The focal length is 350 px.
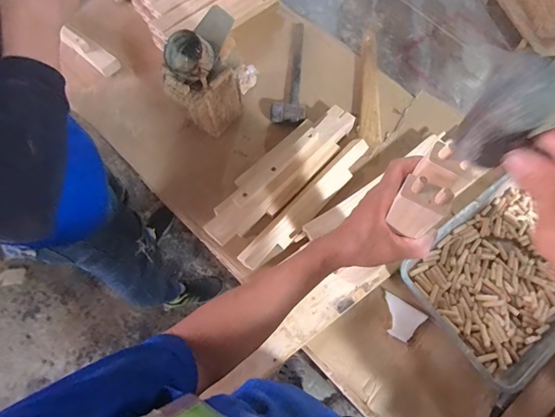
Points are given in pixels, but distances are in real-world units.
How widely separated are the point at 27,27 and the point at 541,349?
2.951 feet

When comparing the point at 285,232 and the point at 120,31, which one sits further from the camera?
the point at 120,31

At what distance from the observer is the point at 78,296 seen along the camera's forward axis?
1505 millimetres

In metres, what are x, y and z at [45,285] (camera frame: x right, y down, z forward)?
(-0.955, 0.318, 1.534)

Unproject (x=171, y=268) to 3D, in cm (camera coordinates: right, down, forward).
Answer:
(-45.5, 25.9, 155.9)

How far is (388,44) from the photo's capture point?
6.653ft

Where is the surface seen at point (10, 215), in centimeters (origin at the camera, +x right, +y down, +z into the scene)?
(-27.7, 0.7, 38.9)

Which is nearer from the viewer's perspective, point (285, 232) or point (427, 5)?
point (285, 232)

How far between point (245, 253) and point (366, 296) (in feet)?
0.853

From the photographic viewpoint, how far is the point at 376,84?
0.872 metres

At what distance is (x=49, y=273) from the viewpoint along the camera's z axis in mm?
1538

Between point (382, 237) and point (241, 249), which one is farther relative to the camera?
point (241, 249)

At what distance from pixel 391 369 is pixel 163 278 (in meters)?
0.739

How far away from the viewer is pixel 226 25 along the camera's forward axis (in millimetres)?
684

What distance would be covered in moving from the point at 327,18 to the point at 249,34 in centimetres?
132.2

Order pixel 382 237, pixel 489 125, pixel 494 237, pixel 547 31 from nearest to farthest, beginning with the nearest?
pixel 489 125
pixel 382 237
pixel 494 237
pixel 547 31

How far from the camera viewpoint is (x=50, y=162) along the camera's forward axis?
15.80 inches

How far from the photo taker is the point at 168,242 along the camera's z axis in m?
1.576

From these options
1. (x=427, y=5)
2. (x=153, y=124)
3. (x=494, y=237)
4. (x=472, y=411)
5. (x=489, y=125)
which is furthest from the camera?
(x=427, y=5)

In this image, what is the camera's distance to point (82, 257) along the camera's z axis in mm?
788

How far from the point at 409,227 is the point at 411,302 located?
1.226ft

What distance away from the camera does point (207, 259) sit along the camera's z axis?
1.553 metres

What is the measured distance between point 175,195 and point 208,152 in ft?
0.428
